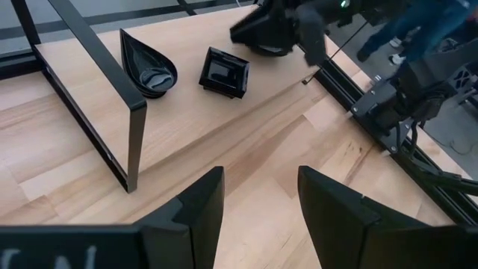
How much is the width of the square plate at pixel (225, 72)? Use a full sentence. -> The real width of the square plate at pixel (225, 72) is roughly 6.4 centimetres.
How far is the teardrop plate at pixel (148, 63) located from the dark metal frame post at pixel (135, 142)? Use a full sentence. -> The segment joining the teardrop plate at pixel (148, 63) and the dark metal frame post at pixel (135, 142) has a length of 16.1 centimetres.
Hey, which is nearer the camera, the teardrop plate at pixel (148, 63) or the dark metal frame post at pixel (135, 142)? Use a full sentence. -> Comparing the teardrop plate at pixel (148, 63) with the dark metal frame post at pixel (135, 142), the nearer to the camera is the dark metal frame post.
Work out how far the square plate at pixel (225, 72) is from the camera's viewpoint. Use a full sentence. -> The square plate at pixel (225, 72) appears at a camera distance of 34.6 centimetres.
